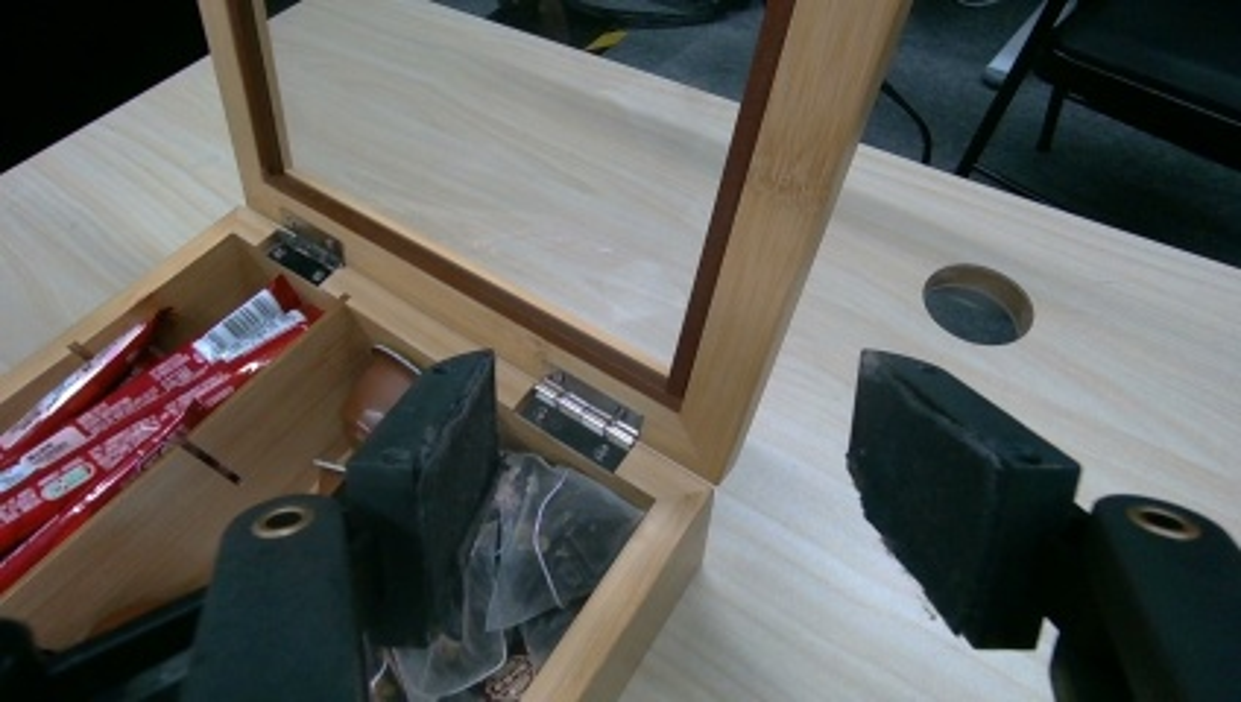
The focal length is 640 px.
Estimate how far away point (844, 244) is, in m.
0.33
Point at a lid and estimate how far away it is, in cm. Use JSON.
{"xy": [499, 156], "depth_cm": 20.7}
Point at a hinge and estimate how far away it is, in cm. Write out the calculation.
Location: (572, 410)
Endpoints: (533, 387), (631, 447)
Size in pixels = sqrt((631 - 533)^2 + (447 - 387)^2) = 115 px
Physical size: about 3.7 cm
Distance from the camera = focal length * physical size / size in pixels = 640 * 3.7 / 115 = 20.6 cm
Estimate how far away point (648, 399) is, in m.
0.18
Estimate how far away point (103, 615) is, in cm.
20.2
